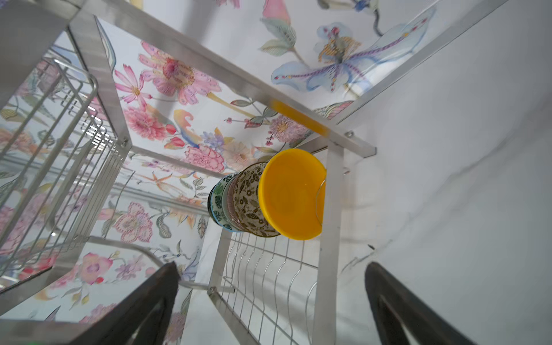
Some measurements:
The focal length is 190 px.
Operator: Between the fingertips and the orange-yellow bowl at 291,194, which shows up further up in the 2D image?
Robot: the orange-yellow bowl at 291,194
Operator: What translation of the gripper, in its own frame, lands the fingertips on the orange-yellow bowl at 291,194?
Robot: right 3.4 cm / down 6.7 cm / forward 15.7 cm
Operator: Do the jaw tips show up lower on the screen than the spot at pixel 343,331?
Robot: no
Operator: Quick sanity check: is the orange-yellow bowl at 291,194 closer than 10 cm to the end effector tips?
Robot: no
